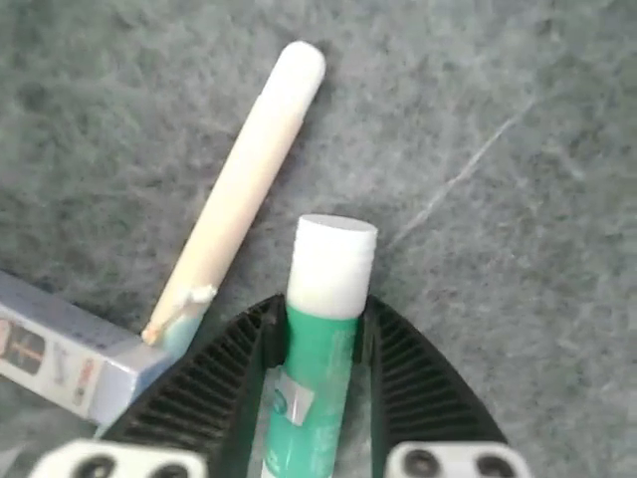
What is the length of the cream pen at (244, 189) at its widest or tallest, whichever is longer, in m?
It's about 0.085 meters long.
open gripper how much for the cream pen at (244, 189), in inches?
Around 0.5 inches across.
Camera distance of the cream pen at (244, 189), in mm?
112 millimeters from the camera.
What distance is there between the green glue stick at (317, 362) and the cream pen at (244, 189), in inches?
~1.8 inches
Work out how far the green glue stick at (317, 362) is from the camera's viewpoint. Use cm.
Roughly 11.0 centimeters.
